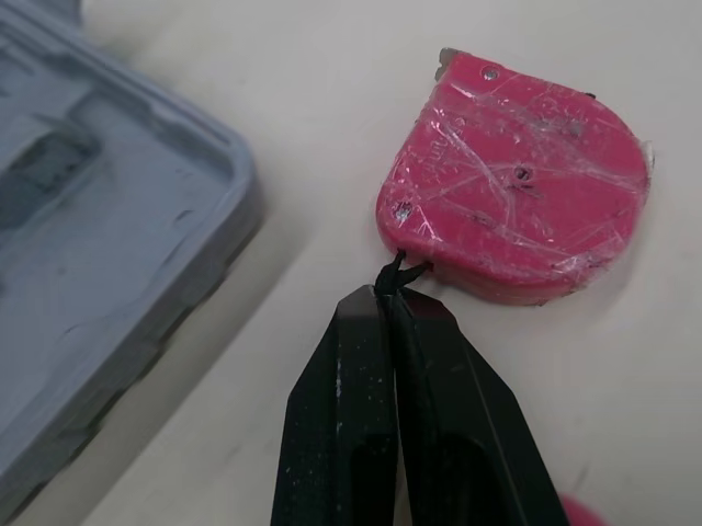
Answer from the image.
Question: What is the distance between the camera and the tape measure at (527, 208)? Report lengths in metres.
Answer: about 0.094 m

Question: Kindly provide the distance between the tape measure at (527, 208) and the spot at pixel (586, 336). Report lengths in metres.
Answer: about 0.033 m

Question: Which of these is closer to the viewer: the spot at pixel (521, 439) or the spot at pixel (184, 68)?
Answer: the spot at pixel (521, 439)

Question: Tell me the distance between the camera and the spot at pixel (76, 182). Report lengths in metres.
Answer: about 0.121 m

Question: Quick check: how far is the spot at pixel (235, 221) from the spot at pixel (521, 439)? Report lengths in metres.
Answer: about 0.077 m

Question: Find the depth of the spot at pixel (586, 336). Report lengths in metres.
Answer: about 0.097 m

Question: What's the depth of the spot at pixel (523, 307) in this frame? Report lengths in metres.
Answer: about 0.101 m

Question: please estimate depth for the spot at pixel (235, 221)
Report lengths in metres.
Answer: about 0.104 m

